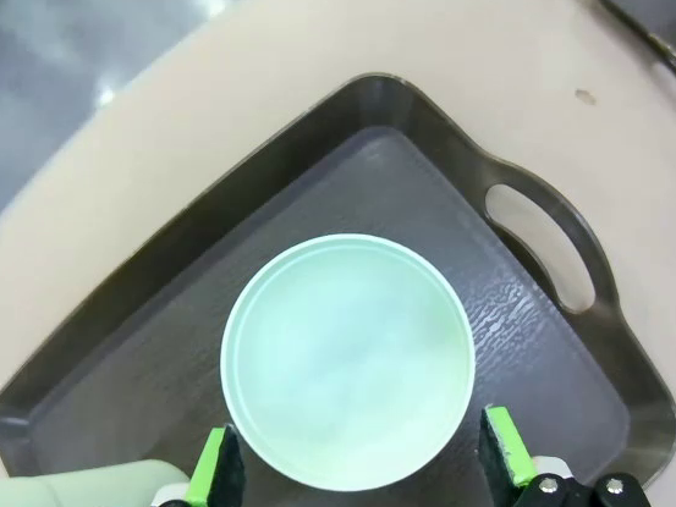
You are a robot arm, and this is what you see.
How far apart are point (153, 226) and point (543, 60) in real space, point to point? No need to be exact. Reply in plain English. The vector from point (153, 226) to point (543, 60) has a length of 29 centimeters.
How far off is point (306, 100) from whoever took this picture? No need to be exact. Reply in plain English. The picture puts point (306, 100) at a depth of 28 centimeters.
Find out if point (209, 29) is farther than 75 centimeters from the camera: No
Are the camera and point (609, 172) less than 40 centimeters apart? Yes
